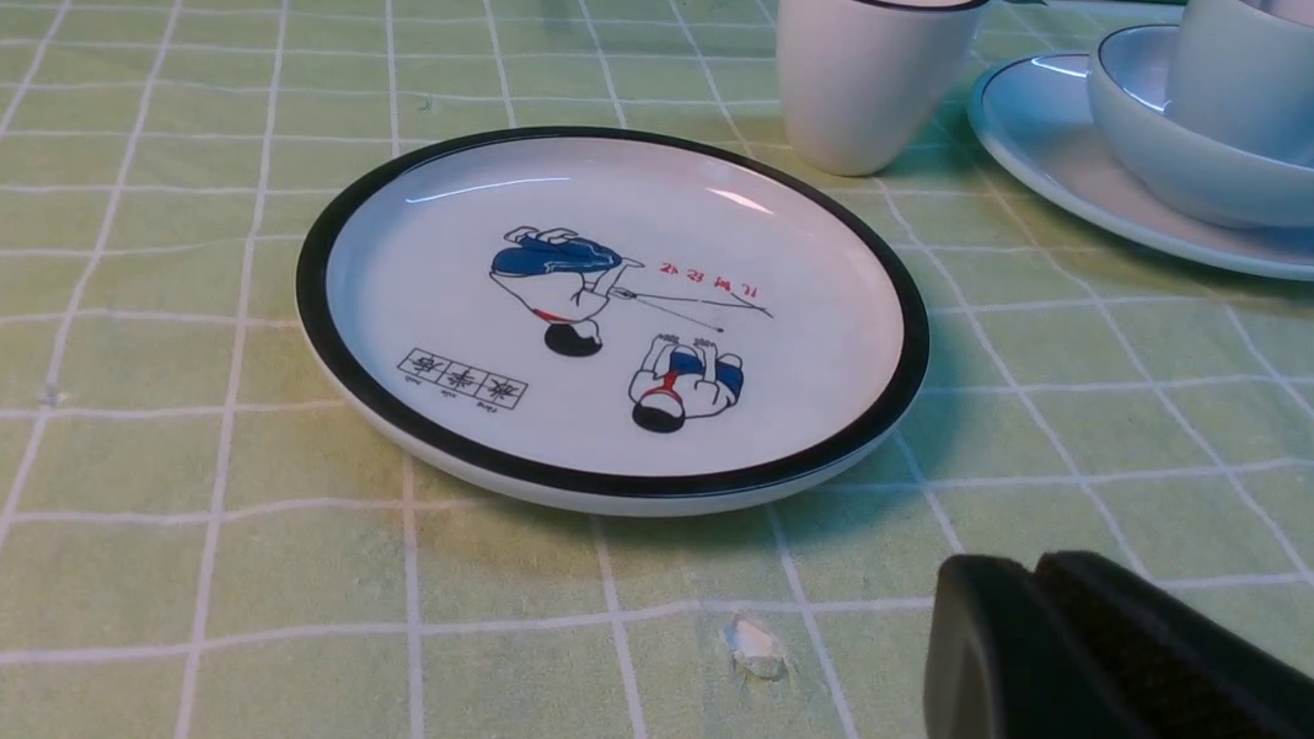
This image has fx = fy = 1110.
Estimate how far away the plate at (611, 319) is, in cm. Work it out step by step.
True size ≈ 18.2 cm
Edge pixels: (296, 277), (925, 366)
Size in pixels = √((925 − 296)² + (366 − 277)²) = 635 px
Depth = focal length × true size ÷ size in pixels = 1110 × 18.2 ÷ 635 = 31.8 cm
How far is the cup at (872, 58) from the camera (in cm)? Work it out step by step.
True size ≈ 6.8 cm
Edge pixels: (777, 52), (961, 65)
Size in pixels = √((961 − 777)² + (65 − 52)²) = 184 px
Depth = focal length × true size ÷ size in pixels = 1110 × 6.8 ÷ 184 = 41.0 cm
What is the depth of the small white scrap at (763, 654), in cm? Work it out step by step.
True size ≈ 1.6 cm
Edge pixels: (724, 633), (787, 667)
Size in pixels = √((787 − 724)² + (667 − 633)²) = 72 px
Depth = focal length × true size ÷ size in pixels = 1110 × 1.6 ÷ 72 = 24.7 cm
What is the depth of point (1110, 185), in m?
0.445
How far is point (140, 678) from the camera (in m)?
0.238
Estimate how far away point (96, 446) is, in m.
0.289
